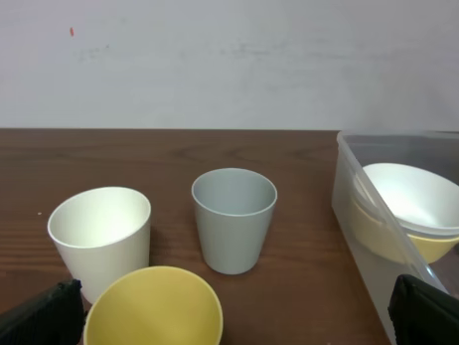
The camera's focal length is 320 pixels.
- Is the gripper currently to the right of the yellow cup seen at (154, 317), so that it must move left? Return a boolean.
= True
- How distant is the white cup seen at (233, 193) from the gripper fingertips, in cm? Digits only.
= 23.4
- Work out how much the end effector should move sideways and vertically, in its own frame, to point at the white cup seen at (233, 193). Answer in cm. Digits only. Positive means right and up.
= (0.3, -8.5)
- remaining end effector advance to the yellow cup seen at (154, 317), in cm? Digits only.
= 9.0
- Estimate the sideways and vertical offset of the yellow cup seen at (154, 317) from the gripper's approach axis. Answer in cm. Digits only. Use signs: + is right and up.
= (-5.3, -11.5)
